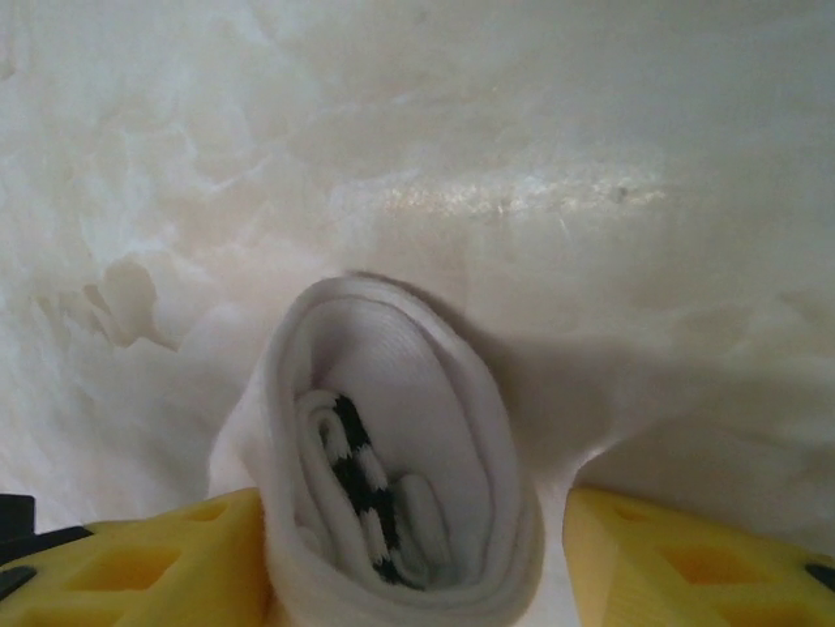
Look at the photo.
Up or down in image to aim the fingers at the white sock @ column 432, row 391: up
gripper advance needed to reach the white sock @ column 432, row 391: 1 centimeter
